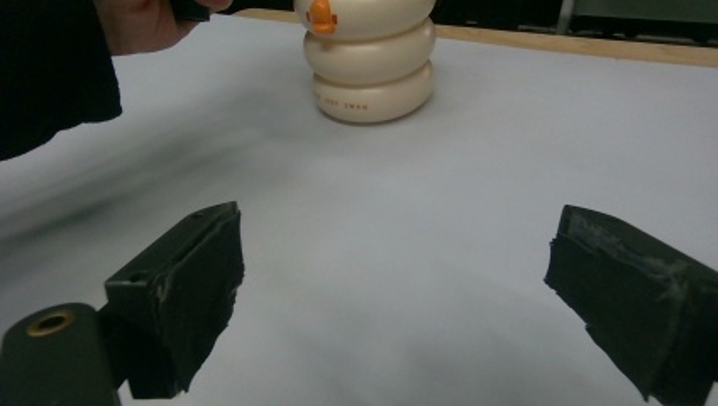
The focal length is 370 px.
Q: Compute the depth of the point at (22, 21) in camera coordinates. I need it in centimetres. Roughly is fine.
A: 16 centimetres
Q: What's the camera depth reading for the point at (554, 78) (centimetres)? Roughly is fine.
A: 31 centimetres
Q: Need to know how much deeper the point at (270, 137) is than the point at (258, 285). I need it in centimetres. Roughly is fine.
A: 10 centimetres
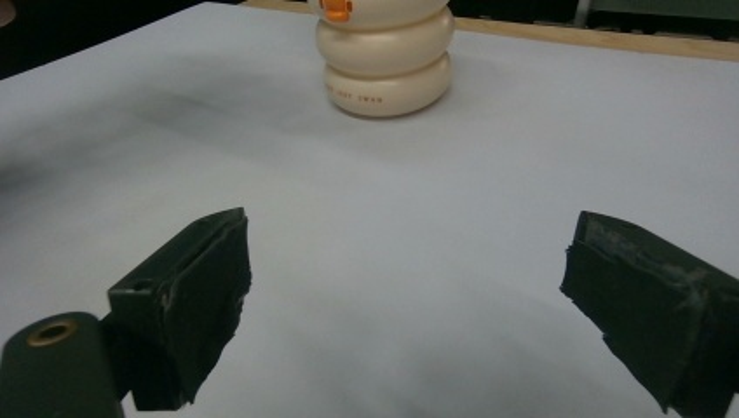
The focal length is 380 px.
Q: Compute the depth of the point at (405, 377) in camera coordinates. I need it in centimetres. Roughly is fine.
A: 15 centimetres
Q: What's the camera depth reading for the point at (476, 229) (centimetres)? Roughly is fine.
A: 20 centimetres
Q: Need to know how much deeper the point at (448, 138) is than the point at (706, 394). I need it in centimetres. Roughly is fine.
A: 20 centimetres
